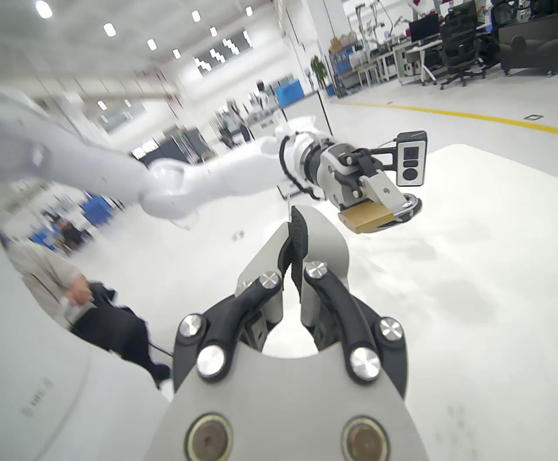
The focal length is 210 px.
- In three-dimensional space, how far apart are the spot at pixel (141,10) and the spot at pixel (390,303)?
[A] 9.71 m
[B] 5.55 m
- B
- In three-dimensional space, how far apart are the spot at pixel (450,339) and the spot at pixel (194,22)?
[A] 13.71 m
[B] 6.74 m
- B
- In three-dimensional space, how far apart are the spot at pixel (111,20) and the spot at pixel (357,329)?
[A] 3.10 m
[B] 5.43 m
[C] 9.51 m
[D] 16.66 m
- B
- the depth at the spot at pixel (111,20)?
[A] 5.84 m
[B] 11.30 m
[C] 3.01 m
[D] 1.56 m
- C
- What's the z-distance of the spot at pixel (390,303) from the camera?
[A] 0.30 m
[B] 0.60 m
- A
- Given the spot at pixel (141,10) and the spot at pixel (450,339), return the one farther from the camera.
[A] the spot at pixel (141,10)
[B] the spot at pixel (450,339)
- A
- Is distance camera to the spot at pixel (357,329) smaller than 0.031 m?
[A] Yes
[B] No
- B
